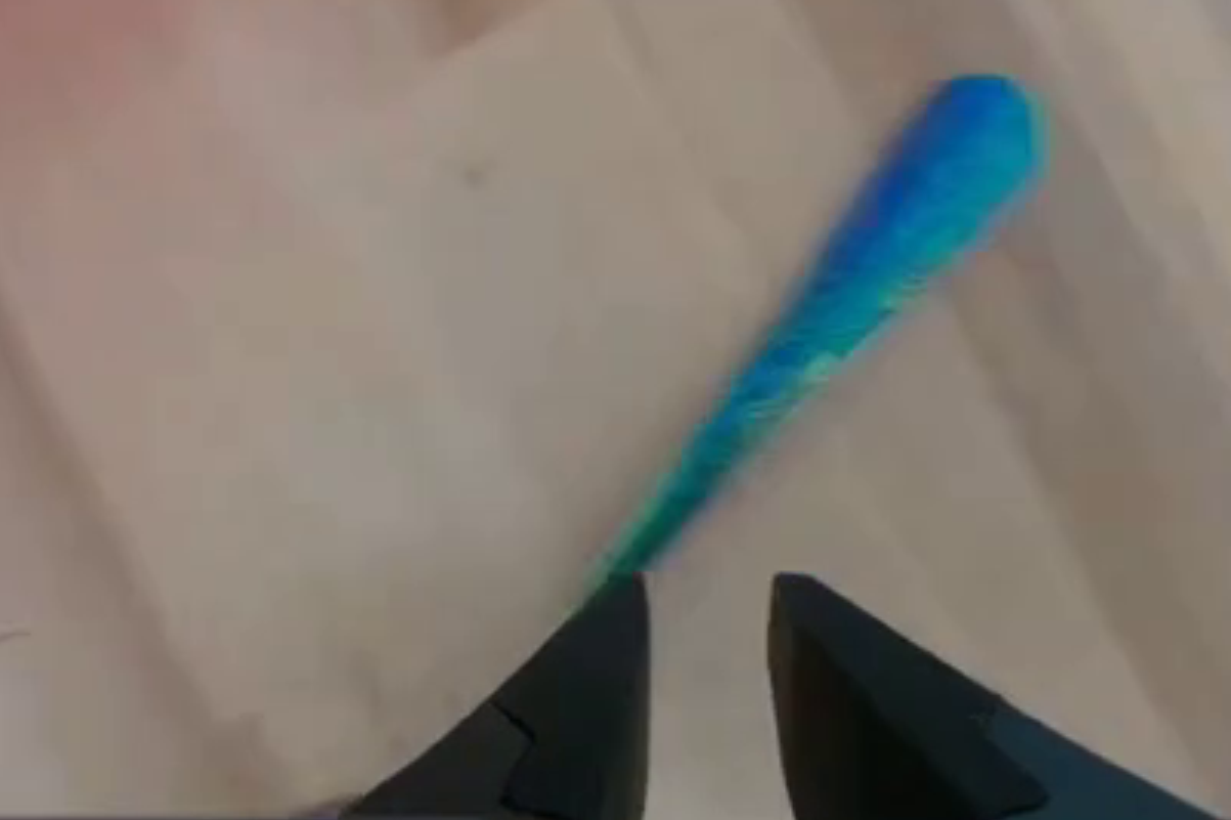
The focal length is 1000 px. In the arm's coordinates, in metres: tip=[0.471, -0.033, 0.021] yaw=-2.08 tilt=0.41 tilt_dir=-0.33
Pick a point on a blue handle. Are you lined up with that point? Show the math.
Blue handle: at (833, 345)
Going straight down, the gripper lands at: (717, 590)
Error right in the image ≈ 0.016 m
Error up in the image ≈ 0.032 m
Image right, in the arm's axes = (cos(yaw), sin(yaw)) = (cos(-2.08), sin(-2.08)) = (-0.487, -0.873)
Image up, in the arm's axes = (-sin(yaw), cos(yaw)) = (0.873, -0.487)
Move = error right * image right + error up * image up = 0.016 * (-0.487, -0.873) + 0.032 * (0.873, -0.487) = (0.020, -0.030) m
Goal = tip + move = (0.471, -0.033) + (0.020, -0.030) = (0.491, -0.063) m
Distance to move = sqrt(0.020^2 + (-0.030)^2) = 0.036 m
Lined up (within 0.02 m)? 0.036 >= 0.02, so no
